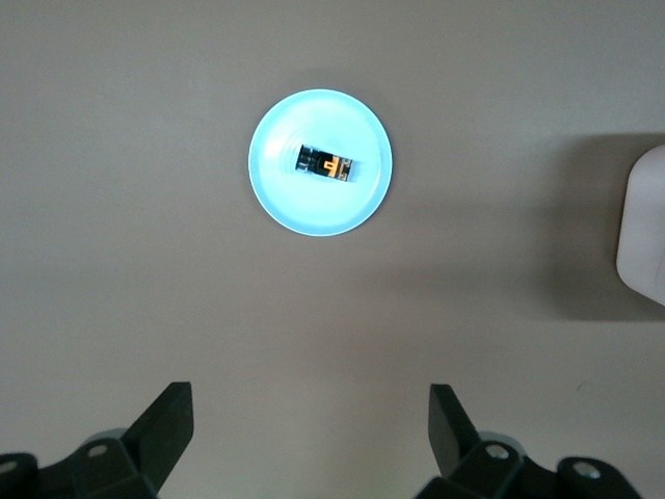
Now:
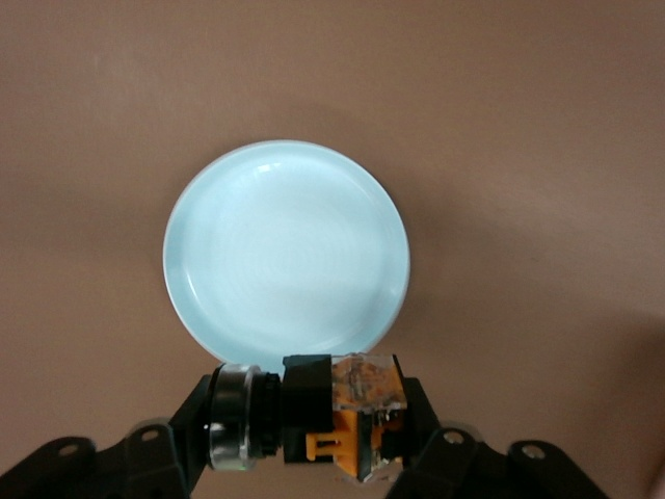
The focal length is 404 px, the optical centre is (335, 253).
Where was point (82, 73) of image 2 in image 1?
[185, 92]
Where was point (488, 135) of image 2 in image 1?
[418, 53]
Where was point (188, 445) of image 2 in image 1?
on the gripper
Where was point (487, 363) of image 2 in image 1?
[466, 199]
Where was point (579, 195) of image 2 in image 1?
[488, 72]
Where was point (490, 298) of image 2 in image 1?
[453, 155]
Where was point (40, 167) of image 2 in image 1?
[174, 151]
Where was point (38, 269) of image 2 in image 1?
[185, 210]
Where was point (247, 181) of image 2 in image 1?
[285, 123]
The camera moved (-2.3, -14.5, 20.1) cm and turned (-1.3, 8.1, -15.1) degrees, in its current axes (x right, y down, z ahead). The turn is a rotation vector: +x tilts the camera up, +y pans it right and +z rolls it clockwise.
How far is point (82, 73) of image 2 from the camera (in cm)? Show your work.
Same point in image 1: (185, 92)
Lens distortion: small
With the camera's turn undone = (185, 92) rotated by (1.3, -8.1, 15.1) degrees = (168, 28)
Disparity in x = 168 - 82 = 86 px
Pixels from centre = 168 - 335 = -167 px
Depth = (focal length * move right - pixels from centre * move ahead) / disparity = (404 * (-2.3) - (-167) * 20.1) / 86 = (-929.2 - (-3356.7)) / 86 = 2427.5 / 86 = 28.2 cm
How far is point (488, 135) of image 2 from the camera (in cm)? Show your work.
Same point in image 1: (418, 53)
Lens distortion: small
With the camera's turn undone = (418, 53) rotated by (1.3, -8.1, 15.1) degrees = (410, 68)
Disparity in x = 410 - 488 = -78 px
Pixels from centre = 410 - 335 = 75 px
Depth = (focal length * move right - pixels from centre * move ahead) / disparity = (404 * (-2.3) - 75 * 20.1) / (-78) = (-929.2 - 1507.5) / (-78) = -2436.7 / (-78) = 31.2 cm
